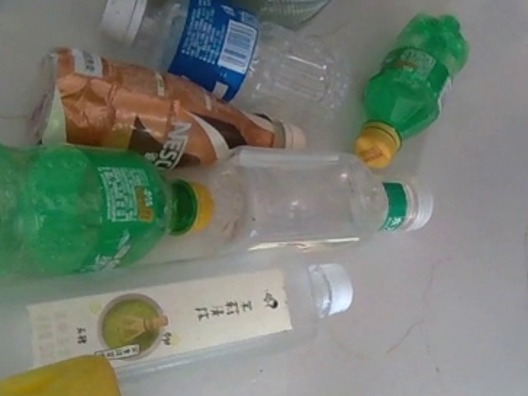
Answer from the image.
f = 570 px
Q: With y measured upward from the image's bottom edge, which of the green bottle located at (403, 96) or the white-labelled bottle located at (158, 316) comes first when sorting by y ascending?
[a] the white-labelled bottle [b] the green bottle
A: a
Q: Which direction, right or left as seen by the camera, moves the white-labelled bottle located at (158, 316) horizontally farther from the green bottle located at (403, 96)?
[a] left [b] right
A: a
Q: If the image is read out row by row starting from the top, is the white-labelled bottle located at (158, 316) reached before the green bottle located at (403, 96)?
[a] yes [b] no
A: b
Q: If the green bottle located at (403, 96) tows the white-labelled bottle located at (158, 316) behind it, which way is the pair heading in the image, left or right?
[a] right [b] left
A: a
